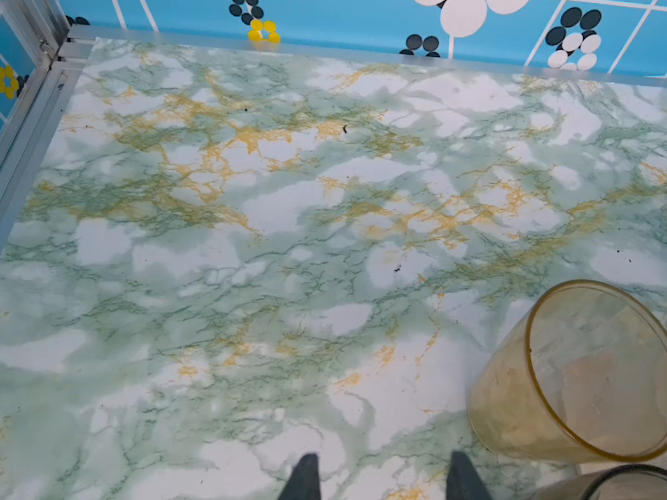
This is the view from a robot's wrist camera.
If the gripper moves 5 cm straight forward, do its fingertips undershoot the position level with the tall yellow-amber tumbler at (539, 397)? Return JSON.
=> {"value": true}
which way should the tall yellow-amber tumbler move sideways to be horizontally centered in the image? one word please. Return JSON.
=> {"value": "left"}
